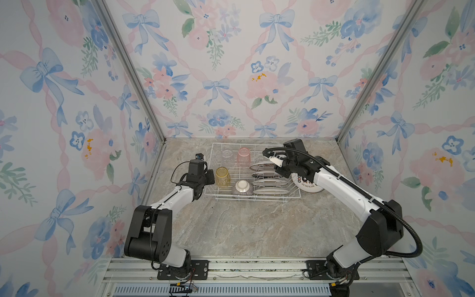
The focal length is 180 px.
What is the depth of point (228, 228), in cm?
86.8
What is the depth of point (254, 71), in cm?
92.9
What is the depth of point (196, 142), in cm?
121.5
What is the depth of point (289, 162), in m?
0.72
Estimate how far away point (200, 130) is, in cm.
121.8
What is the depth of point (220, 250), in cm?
80.7
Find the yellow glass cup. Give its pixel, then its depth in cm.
(223, 177), 91.7 cm
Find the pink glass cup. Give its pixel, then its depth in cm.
(244, 159), 101.8 cm
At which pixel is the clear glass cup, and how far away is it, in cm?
(227, 153), 101.8 cm
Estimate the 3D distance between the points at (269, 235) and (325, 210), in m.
0.32
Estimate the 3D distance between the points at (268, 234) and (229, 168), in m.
0.41
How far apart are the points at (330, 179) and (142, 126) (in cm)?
97.9
